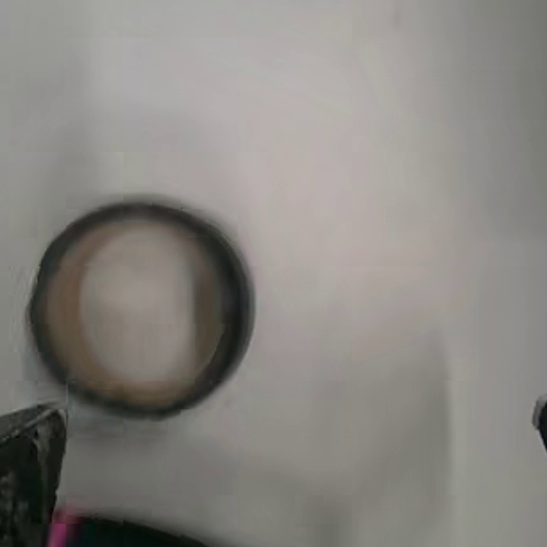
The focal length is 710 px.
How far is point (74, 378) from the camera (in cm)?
13.4
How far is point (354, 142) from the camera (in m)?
0.121
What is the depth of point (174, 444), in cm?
13.1
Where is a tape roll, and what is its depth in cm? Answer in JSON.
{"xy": [220, 281], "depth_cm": 12.5}
